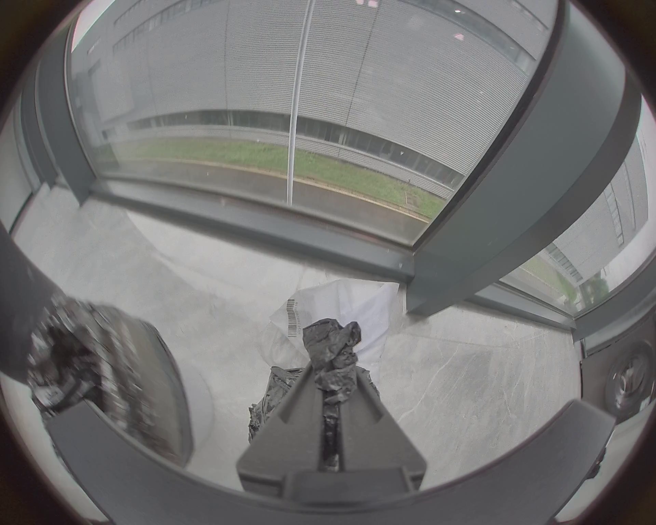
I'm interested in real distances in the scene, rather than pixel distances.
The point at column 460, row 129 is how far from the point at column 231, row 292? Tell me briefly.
Estimated: 532 mm.
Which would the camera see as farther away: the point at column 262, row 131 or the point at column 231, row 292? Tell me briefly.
The point at column 231, row 292, I'd say.
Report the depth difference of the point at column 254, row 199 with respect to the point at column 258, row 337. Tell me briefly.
The point at column 254, row 199 sits 97 mm further back.
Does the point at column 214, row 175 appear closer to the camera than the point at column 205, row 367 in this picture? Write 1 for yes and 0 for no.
0
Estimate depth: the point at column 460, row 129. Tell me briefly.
198 mm.
